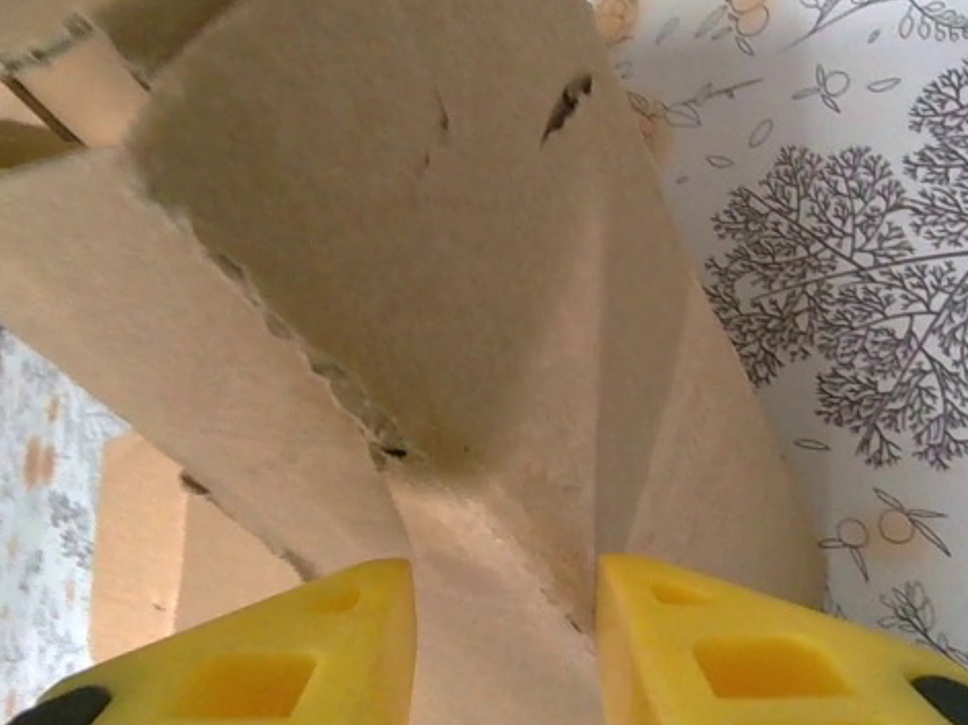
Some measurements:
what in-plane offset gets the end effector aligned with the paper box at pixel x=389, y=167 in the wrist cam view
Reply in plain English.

Move 1.1 centimeters to the left and 5.0 centimeters up to align with the paper box at pixel x=389, y=167.

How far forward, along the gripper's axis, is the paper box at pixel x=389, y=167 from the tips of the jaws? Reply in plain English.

Still 0.5 centimeters.

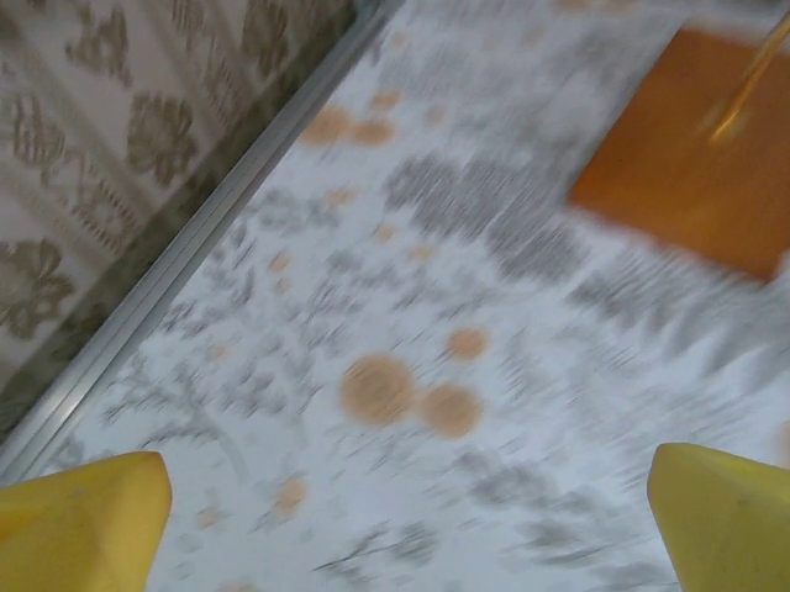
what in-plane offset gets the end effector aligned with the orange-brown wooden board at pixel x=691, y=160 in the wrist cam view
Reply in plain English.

Move 18.1 centimeters to the right and 1.8 centimeters up to align with the orange-brown wooden board at pixel x=691, y=160.

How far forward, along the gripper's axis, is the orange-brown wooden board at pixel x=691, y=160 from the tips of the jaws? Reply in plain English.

Still 23.8 centimeters.

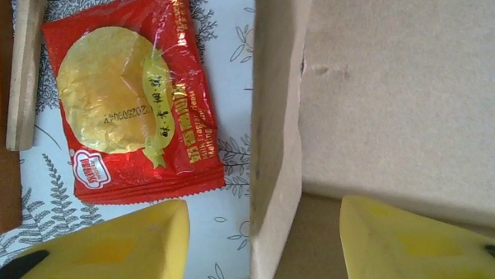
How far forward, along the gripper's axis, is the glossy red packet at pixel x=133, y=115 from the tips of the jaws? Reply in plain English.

Still 6.3 centimeters.

